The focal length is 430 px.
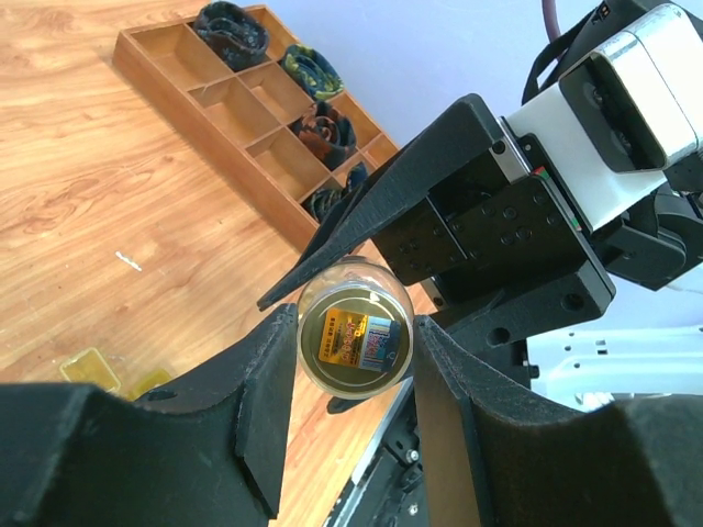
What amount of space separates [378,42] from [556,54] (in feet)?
1.63

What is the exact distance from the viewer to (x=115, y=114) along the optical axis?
451mm

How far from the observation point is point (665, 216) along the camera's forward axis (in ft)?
0.76

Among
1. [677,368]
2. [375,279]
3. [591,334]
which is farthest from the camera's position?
[591,334]

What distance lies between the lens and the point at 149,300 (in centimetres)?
38.5

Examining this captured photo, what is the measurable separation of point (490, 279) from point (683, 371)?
0.944 feet

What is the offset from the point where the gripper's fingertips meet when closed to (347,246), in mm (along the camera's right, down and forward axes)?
(-4, -27, 30)

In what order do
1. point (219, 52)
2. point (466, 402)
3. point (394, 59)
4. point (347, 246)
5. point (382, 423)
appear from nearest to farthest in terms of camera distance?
point (466, 402) → point (347, 246) → point (382, 423) → point (219, 52) → point (394, 59)

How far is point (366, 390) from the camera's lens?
0.14 m

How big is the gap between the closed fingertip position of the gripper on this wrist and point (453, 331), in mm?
55

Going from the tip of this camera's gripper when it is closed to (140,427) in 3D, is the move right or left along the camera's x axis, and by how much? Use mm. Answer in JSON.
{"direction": "left", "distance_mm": 16}

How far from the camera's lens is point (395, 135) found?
2.325ft

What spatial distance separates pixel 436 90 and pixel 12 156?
1.740 feet

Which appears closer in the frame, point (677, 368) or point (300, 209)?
point (677, 368)

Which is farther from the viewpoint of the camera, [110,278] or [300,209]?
[300,209]

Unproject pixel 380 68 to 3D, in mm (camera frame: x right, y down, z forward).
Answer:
(35, -311, 668)

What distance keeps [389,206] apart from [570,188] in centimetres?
7.3

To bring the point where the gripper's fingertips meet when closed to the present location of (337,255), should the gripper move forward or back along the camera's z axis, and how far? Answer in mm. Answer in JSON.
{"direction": "forward", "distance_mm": 31}

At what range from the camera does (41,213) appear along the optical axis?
36.3 centimetres

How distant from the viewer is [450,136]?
16.2cm

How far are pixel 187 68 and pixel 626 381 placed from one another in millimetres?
594

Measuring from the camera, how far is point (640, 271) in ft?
0.81

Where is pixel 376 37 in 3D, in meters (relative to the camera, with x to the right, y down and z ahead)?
(0.027, -0.350, 0.649)

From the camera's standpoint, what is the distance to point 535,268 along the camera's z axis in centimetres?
18.4

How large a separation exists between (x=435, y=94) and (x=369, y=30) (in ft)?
0.46

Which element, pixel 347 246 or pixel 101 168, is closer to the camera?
pixel 347 246

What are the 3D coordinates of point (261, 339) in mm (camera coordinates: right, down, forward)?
(-24, 18, 108)
